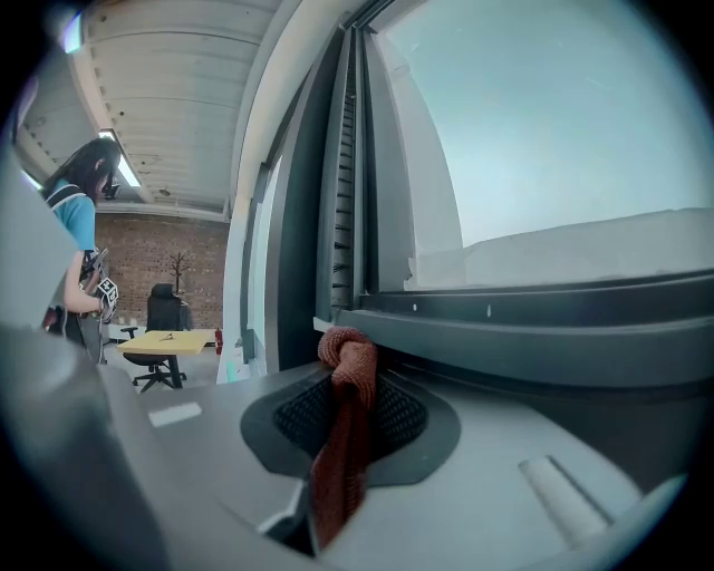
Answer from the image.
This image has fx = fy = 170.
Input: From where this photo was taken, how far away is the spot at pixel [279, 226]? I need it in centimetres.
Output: Approximately 13.9 centimetres.
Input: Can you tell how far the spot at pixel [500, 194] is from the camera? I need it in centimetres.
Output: Approximately 10.0 centimetres.
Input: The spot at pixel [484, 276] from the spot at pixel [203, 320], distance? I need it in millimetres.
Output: Approximately 4114 millimetres.
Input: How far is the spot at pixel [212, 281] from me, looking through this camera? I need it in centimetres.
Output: Approximately 278.4 centimetres.
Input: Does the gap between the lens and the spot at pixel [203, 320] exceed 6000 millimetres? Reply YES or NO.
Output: NO.
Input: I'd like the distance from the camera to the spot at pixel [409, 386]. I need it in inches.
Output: Approximately 2.7 inches.
